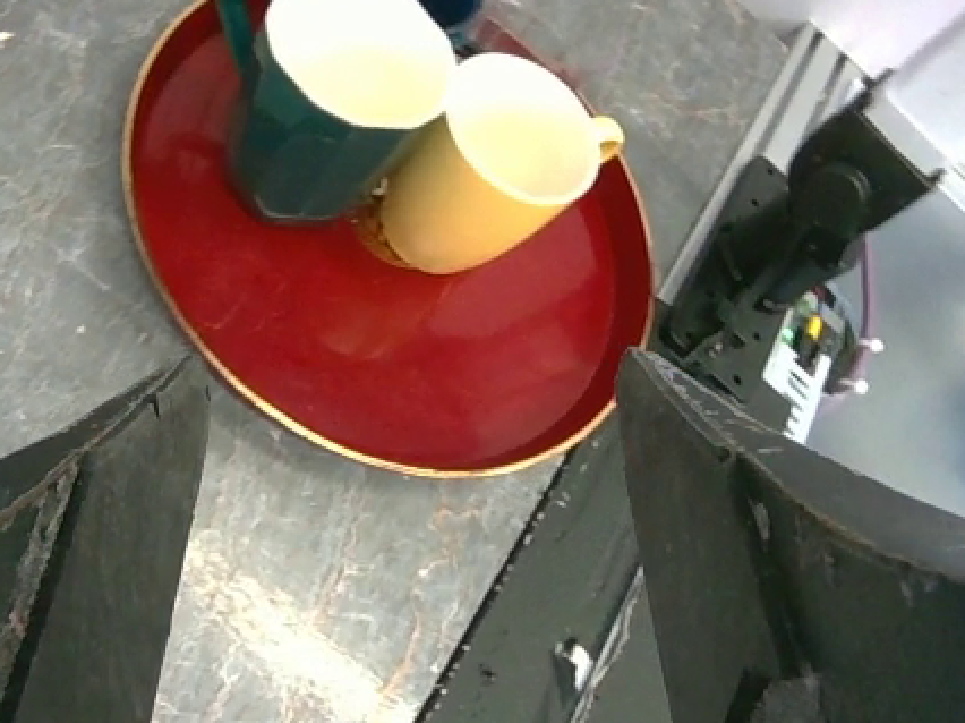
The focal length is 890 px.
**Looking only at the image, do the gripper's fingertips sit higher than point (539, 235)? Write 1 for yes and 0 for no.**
0.

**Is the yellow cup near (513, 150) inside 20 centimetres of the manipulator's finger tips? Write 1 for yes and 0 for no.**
0

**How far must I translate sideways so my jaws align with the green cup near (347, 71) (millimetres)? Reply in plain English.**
Compared with the fingertips, the green cup near (347, 71) sits off to the side by 28 millimetres left.

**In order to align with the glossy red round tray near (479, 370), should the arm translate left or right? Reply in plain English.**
The glossy red round tray near (479, 370) is positioned to the gripper's right.

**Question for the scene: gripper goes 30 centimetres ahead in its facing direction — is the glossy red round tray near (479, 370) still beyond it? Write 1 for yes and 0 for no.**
0

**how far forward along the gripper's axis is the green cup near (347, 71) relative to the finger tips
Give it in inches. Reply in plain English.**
The fingertips would draw level with the green cup near (347, 71) after a forward move of 8.2 inches.

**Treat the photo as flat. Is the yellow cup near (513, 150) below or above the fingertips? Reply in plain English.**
The yellow cup near (513, 150) appears above the fingertips in the photo.

